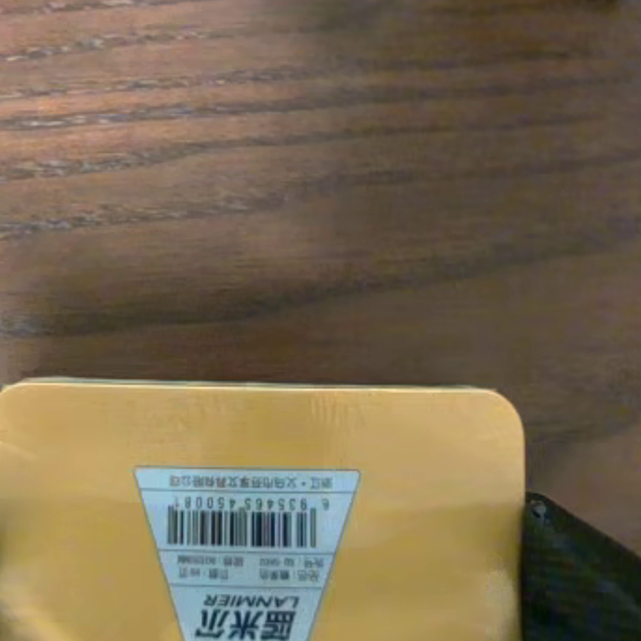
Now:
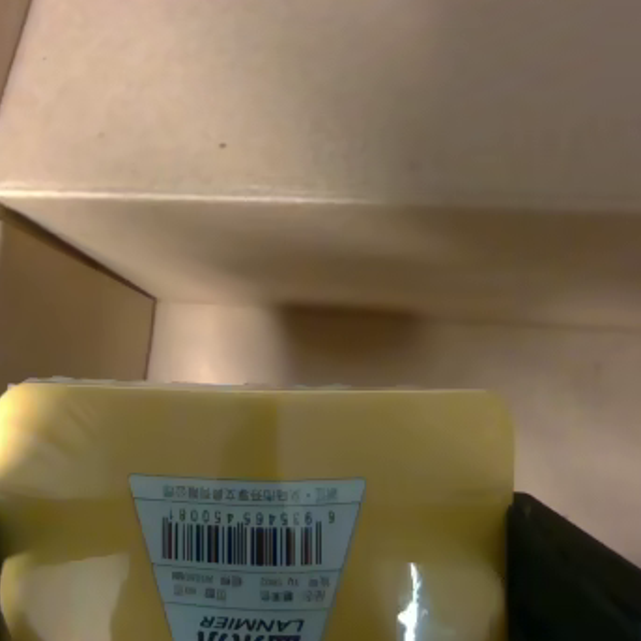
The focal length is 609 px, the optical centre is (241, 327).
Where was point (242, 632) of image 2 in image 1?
moved
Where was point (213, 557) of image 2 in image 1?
moved
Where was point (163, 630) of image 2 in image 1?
moved
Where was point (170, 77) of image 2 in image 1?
out of view
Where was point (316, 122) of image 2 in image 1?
out of view
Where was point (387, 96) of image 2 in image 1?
out of view
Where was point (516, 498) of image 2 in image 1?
on the gripper
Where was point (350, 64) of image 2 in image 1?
out of view
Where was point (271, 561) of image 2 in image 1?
moved
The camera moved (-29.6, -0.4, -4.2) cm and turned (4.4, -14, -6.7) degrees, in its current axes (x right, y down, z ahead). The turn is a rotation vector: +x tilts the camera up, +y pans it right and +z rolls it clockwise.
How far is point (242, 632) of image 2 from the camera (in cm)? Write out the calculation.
Match in image 1: it moved, so can't triangulate
Depth by eye: about 7.7 cm
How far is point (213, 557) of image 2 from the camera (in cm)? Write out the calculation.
Match in image 1: it moved, so can't triangulate
Depth by eye: about 7.7 cm
